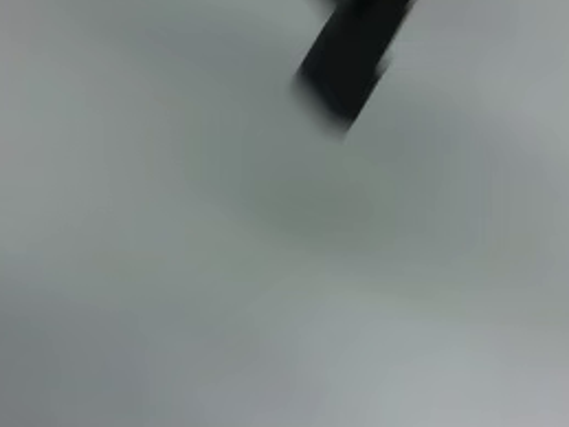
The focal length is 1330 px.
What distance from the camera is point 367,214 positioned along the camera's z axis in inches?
16.39

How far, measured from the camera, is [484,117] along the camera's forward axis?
45.2cm

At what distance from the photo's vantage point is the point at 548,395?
0.389 metres

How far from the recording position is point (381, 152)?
0.434m

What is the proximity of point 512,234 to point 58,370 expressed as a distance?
15.0cm

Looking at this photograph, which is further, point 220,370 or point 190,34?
point 190,34

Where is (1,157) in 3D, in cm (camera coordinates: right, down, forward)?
(-8.6, -1.7, 40.2)

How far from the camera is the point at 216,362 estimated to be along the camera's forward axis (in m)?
0.372

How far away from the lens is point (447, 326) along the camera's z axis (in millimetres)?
396

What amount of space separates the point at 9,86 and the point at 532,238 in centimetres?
17.0

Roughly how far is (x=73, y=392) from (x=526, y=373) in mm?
130

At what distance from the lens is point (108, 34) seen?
44.3 centimetres

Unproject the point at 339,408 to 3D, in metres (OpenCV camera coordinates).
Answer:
(0.015, 0.054, 0.371)

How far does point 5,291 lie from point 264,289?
7.5 cm

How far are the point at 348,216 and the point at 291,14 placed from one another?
88 millimetres

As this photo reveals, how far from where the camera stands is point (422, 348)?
38.9 centimetres

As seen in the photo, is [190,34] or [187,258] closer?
[187,258]

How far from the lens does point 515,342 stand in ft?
1.305

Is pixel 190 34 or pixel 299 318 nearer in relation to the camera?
pixel 299 318

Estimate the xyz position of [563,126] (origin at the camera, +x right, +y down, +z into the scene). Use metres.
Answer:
(0.092, -0.029, 0.457)

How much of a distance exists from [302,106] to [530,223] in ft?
0.266
